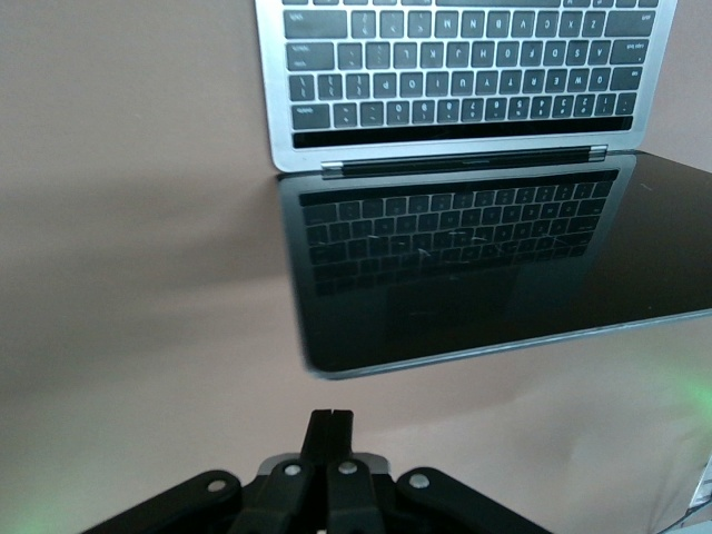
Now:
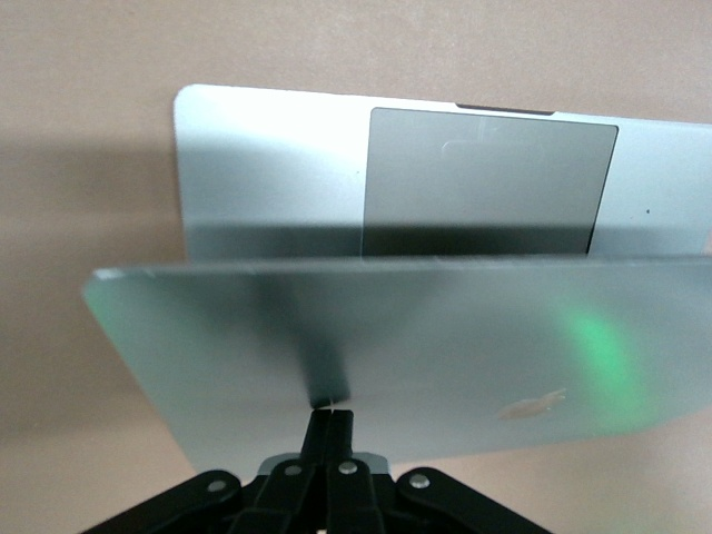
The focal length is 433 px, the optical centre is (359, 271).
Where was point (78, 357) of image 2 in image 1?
[168, 47]
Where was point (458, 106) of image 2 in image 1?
out of view
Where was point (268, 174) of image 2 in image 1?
out of view
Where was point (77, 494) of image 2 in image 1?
[173, 190]
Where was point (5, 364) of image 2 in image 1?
[112, 51]
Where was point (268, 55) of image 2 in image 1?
out of view
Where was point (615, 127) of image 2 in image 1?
out of view
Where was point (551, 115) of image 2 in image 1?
out of view
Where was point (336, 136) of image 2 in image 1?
out of view
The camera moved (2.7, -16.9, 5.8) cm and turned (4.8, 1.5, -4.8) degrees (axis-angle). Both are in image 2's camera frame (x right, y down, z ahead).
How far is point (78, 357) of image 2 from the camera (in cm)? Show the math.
In image 1: (168, 47)
Lens distortion: small
With the camera's turn undone = (168, 47) rotated by (-4.8, -1.5, 4.8) degrees = (180, 74)
Disparity in y = 74 - 357 = -283 px
Pixels from centre = 74 - 271 = -197 px
Depth = (focal length · move down - pixels from centre · move ahead) / disparity = (433 · (-16.9) - (-197) · 5.8) / (-283) = (-7317.7 - (-1142.6)) / (-283) = -6175.1 / (-283) = 21.8 cm
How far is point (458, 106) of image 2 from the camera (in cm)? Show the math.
In image 1: out of view, so can't triangulate
Depth by eye ≈ 20.7 cm
